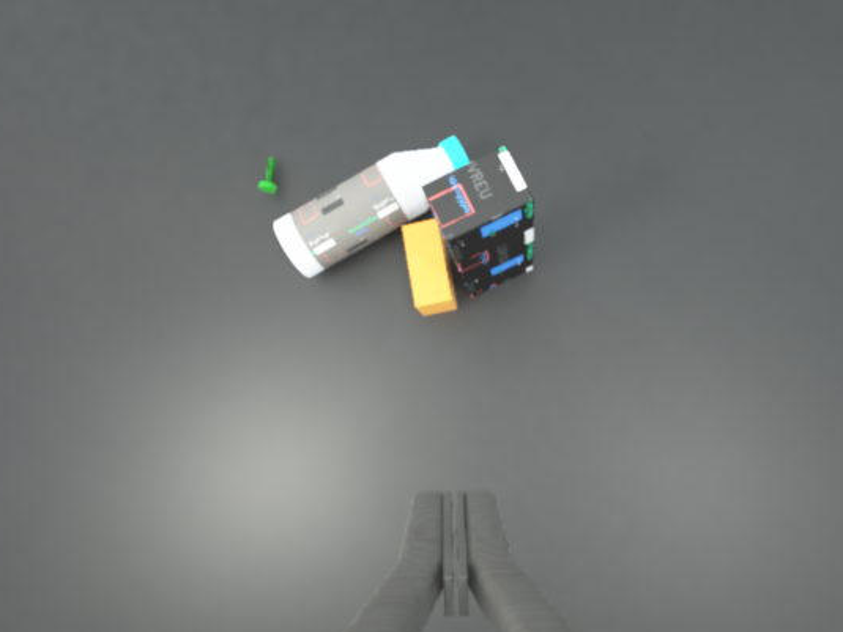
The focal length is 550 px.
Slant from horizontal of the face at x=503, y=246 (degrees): 90
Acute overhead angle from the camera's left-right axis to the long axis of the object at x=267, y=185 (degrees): 84
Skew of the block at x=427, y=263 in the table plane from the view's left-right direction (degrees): 80
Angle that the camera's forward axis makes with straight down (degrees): 16
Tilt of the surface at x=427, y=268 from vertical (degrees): 90
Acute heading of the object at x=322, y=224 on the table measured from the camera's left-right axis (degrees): 28
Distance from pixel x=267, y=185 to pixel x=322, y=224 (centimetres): 9
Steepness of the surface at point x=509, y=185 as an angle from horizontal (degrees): 0
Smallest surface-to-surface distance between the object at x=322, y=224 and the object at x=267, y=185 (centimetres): 5
